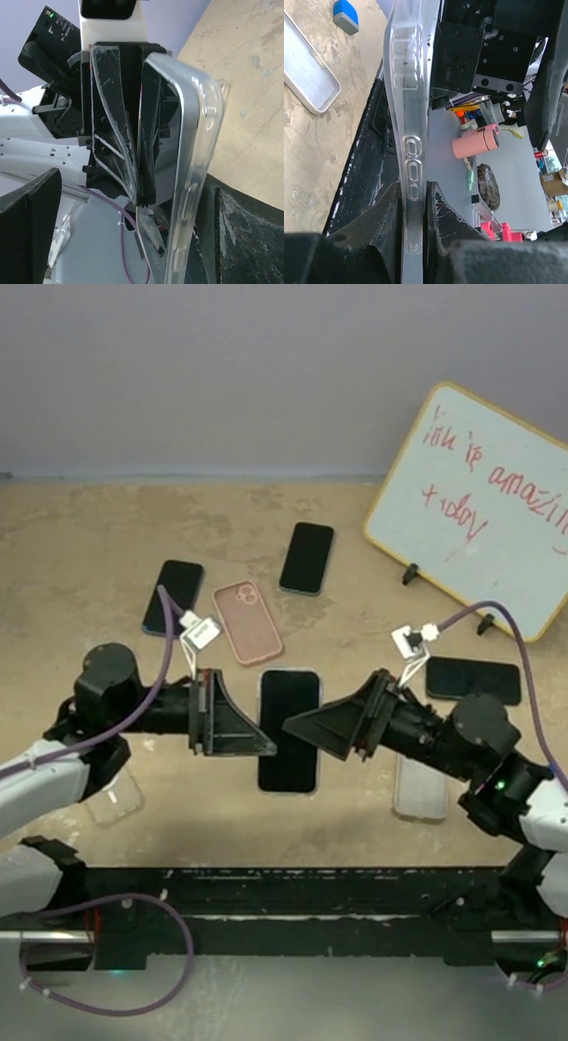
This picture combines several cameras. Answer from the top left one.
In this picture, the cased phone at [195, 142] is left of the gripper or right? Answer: right
